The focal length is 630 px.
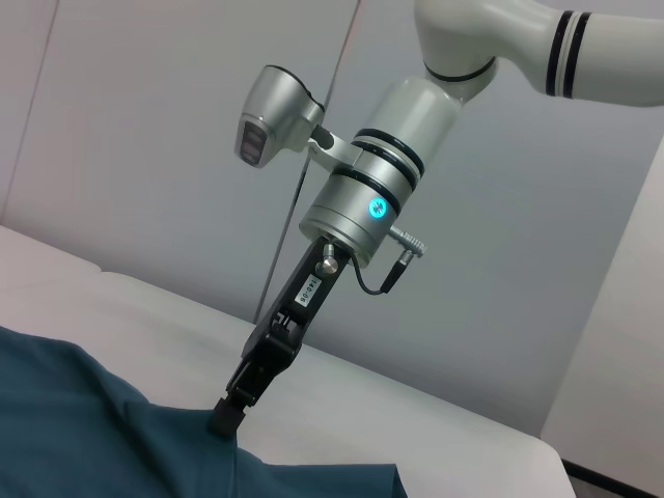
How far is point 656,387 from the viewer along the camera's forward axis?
1.965 m

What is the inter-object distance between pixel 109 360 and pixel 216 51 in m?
0.443

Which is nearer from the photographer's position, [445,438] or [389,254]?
[445,438]

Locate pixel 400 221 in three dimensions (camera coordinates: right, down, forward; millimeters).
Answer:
(95, -40, 791)

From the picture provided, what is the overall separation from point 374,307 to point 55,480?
0.497 meters

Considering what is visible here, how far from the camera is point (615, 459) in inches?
79.30

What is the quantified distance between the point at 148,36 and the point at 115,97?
91mm

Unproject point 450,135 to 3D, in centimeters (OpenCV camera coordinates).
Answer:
(15.3, -14.4, 77.1)

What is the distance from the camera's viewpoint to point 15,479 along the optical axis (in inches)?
14.00

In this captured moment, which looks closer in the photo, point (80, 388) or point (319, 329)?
point (80, 388)

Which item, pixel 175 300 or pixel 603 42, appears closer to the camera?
pixel 603 42

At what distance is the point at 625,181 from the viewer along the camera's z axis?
737mm

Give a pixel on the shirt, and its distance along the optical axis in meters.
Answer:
(103, 437), 0.410 meters

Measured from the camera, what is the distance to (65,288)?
2.324 ft

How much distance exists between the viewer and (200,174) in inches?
33.04

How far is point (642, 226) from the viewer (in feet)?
6.386

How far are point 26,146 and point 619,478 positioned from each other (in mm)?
1958

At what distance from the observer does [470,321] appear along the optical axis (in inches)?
30.81
